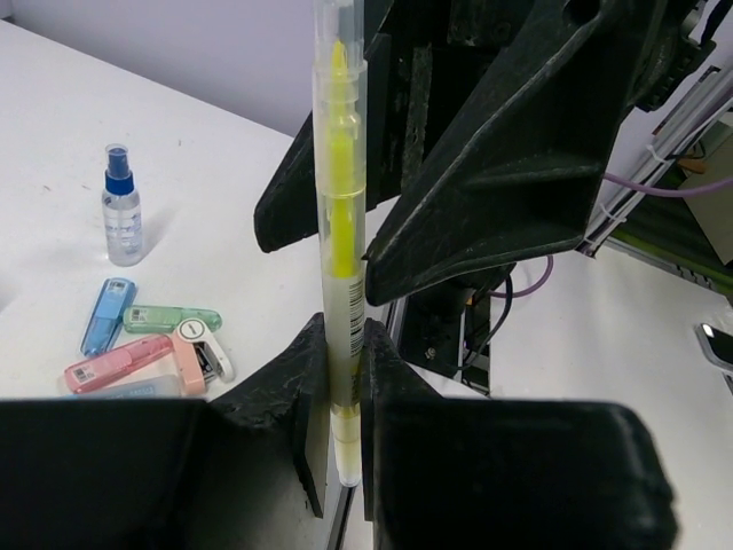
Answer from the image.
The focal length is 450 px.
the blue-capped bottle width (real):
0.03m
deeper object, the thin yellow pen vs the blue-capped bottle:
The blue-capped bottle
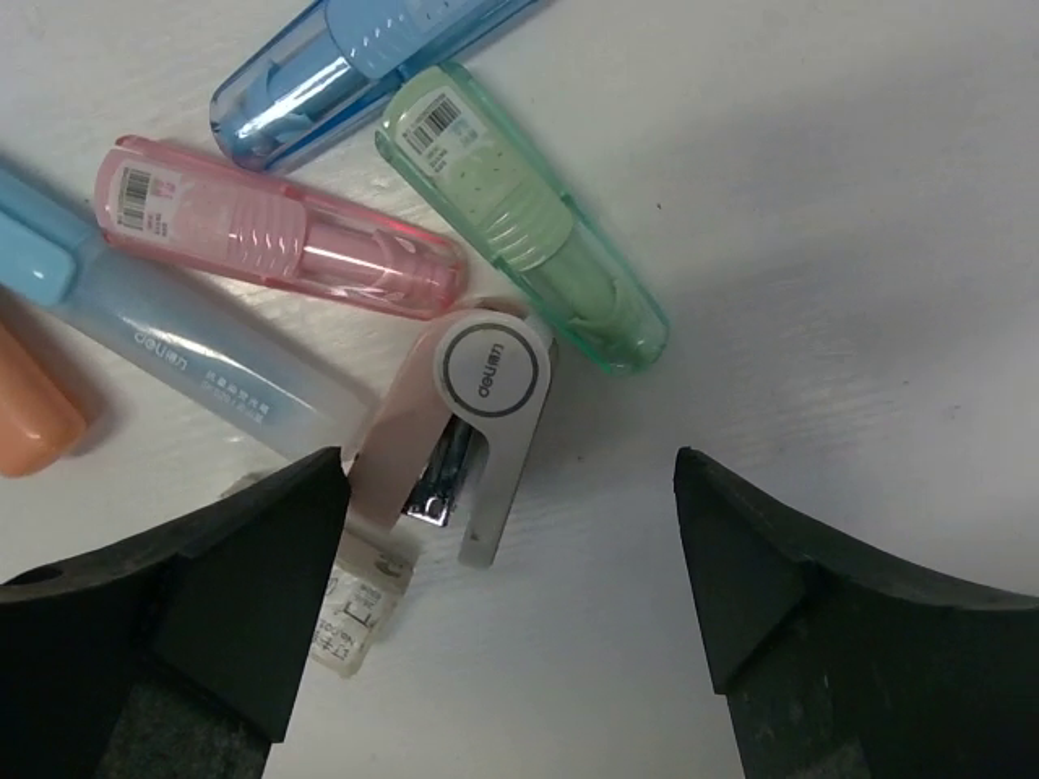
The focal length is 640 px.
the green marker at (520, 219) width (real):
0.02m
